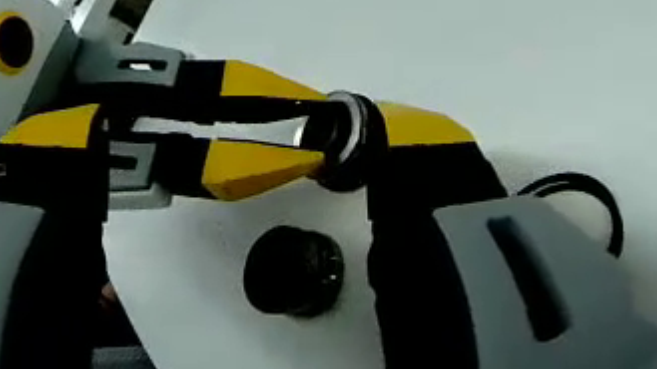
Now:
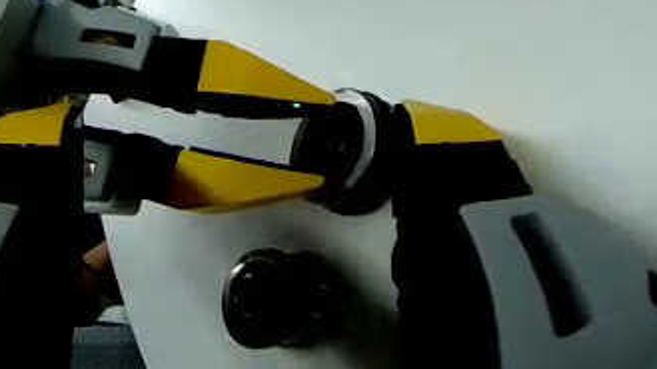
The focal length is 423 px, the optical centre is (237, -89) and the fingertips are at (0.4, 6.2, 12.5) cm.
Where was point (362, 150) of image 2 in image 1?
[350, 136]
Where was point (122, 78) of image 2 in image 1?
[156, 92]
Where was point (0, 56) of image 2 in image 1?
[49, 80]
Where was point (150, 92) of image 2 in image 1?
[178, 104]
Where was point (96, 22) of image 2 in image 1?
[130, 54]
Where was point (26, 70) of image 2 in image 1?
[70, 94]
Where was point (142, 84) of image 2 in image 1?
[173, 96]
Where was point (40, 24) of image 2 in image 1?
[81, 57]
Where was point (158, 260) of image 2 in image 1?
[165, 277]
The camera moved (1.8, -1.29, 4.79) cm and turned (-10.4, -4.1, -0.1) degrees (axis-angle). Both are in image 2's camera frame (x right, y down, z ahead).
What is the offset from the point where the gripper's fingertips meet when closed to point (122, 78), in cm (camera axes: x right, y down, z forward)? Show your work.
Match in image 1: (156, 92)
Lens distortion: noticeable, but triangulation still works here
Corrected for the turn = (156, 92) rotated by (10.4, 4.1, 0.1) degrees = (191, 5)
Shift in y = 5 - 78 = -73 px
Pixels from centre = 5 - (-89) = 94 px
Depth = (focal length · move down - pixels from centre · move ahead) / shift = (423 · (-1.29) - 94 · 4.79) / (-73) = (-545.67 - 450.26) / (-73) = -995.93 / (-73) = 13.6 cm
Right of the camera ≈ -4.0 cm
Down from the camera ≈ 5.9 cm
From the fingertips = (right, down, depth) - fingertips = (-4.0, 5.9, 13.6) - (0.4, 6.2, 12.5) = (-4.4, -0.3, 1.1) cm
Between the fingers? maybe
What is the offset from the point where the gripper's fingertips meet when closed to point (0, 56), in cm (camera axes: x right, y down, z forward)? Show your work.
Match in image 1: (49, 80)
Lens distortion: too large to triangulate
Estimated depth ≈ 13.2 cm
Right of the camera ≈ -8.8 cm
Down from the camera ≈ 5.4 cm
From the fingertips = (right, down, depth) - fingertips = (-8.8, 5.4, 13.2) - (0.4, 6.2, 12.5) = (-9.2, -0.8, 0.7) cm
Between the fingers? no
